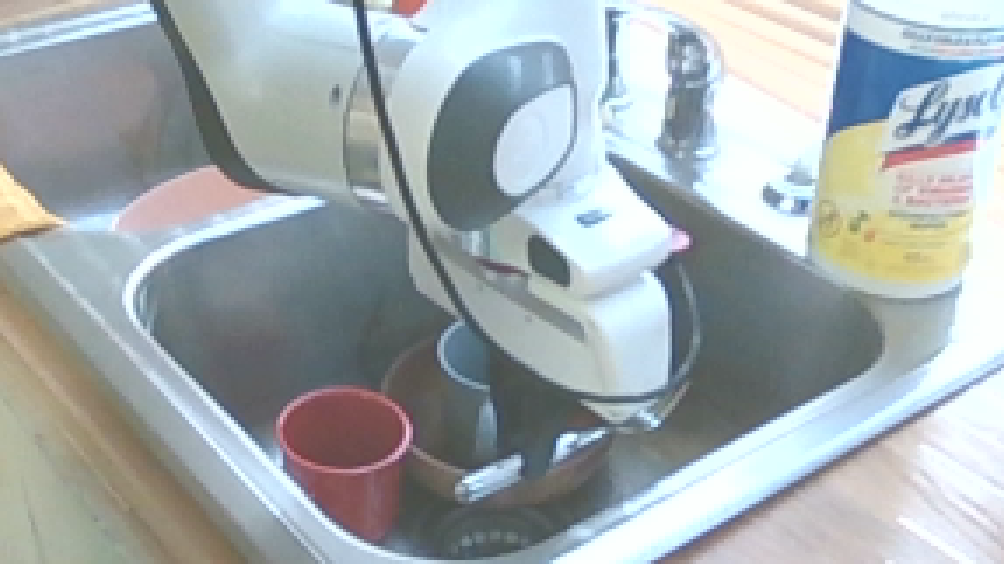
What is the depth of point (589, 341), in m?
0.732
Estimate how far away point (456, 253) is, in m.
0.818
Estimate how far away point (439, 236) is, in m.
0.828
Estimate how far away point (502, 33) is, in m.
0.630
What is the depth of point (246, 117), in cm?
65.4
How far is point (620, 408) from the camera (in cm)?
73.3
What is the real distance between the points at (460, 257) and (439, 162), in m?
0.209
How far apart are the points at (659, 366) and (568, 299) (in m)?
0.064
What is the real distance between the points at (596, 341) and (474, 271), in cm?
11.9
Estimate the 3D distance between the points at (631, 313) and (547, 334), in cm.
6.4
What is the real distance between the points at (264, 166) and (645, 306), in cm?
20.9
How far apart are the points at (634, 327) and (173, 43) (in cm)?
27.0
